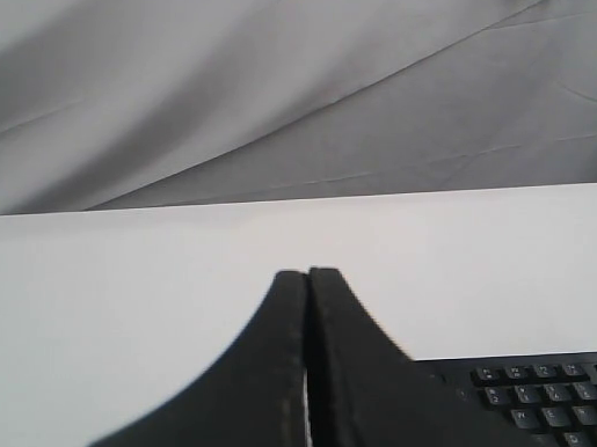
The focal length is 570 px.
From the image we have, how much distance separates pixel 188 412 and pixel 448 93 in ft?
2.231

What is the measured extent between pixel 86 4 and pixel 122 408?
1.667 ft

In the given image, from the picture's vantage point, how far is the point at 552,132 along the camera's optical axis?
0.723 metres

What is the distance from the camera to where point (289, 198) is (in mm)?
770

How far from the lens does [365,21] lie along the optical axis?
2.109 ft

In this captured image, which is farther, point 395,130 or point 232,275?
point 395,130

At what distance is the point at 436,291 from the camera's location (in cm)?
35.7

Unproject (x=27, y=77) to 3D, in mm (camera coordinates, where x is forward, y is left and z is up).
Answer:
(698, 333, 180)

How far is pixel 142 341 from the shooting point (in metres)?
0.359

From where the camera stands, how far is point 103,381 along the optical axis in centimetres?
33.5

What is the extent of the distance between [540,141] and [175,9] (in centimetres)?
48.2

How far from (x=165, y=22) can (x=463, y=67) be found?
1.177 ft

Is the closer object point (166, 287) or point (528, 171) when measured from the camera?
point (166, 287)

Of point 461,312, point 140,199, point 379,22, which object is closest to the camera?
point 461,312

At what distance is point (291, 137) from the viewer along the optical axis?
73.0 cm

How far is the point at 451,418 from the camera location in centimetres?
6.5

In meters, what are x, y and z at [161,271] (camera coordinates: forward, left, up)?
(0.413, 0.098, -0.034)

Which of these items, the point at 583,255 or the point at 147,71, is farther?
the point at 147,71

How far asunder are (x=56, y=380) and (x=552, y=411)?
0.264 meters

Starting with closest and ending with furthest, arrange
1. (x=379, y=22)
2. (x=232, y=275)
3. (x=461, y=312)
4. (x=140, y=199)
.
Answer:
(x=461, y=312), (x=232, y=275), (x=379, y=22), (x=140, y=199)

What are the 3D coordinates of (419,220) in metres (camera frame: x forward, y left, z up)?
(0.425, -0.090, 0.002)

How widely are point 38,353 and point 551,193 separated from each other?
373 millimetres

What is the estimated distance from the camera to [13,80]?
70.0 cm
